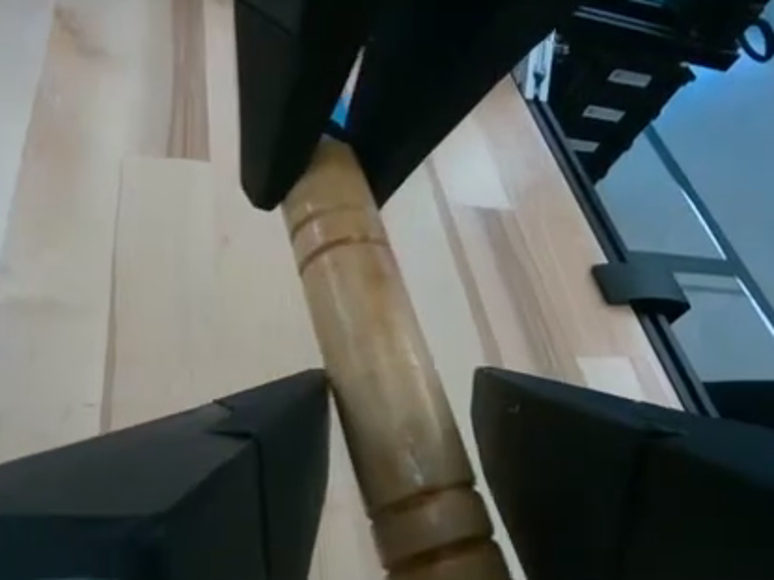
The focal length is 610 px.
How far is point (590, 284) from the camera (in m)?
0.341
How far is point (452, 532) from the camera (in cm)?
8.1
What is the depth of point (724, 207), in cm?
210.2
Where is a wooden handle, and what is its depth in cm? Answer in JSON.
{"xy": [426, 510], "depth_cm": 8.2}
